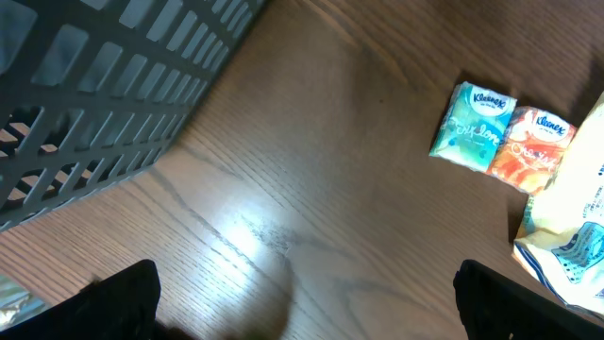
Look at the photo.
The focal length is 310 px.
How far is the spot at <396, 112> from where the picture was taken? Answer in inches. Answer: ~12.4 inches
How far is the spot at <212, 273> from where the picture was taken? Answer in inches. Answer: ~13.7 inches
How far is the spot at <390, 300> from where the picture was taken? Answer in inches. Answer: ~13.3 inches
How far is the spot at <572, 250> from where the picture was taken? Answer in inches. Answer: ~10.6 inches
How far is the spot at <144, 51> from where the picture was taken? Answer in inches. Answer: ~6.4 inches
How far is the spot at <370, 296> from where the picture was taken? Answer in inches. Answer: ~13.3 inches
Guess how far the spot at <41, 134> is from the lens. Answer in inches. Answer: ~5.3 inches
